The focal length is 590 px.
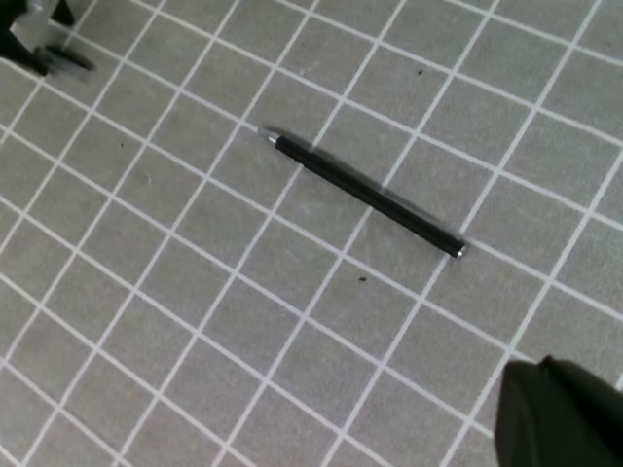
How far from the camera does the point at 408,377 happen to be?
30.0 cm

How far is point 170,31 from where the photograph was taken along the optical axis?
0.387 meters

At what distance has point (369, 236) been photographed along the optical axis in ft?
1.062

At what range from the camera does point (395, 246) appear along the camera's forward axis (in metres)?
0.319

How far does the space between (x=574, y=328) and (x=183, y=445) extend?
206mm

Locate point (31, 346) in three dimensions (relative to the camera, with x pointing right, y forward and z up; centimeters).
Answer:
(-15.6, 34.6, -5.6)

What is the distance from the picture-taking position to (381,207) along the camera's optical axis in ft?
1.052

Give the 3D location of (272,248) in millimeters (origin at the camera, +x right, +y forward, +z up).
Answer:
(-17, 333, 1)

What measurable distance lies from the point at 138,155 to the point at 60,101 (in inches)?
2.83

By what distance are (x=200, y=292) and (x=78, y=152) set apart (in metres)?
0.127

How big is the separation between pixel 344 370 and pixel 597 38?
0.229 meters

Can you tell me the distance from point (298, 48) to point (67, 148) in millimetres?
159

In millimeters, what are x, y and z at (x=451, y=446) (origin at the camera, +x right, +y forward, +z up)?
(72, 287, -94)

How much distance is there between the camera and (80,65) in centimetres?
39.5

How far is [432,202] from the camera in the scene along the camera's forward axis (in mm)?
321

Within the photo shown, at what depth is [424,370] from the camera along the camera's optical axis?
0.981 feet

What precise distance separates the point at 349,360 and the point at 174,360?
9.7cm

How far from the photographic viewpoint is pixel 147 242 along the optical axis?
349 mm
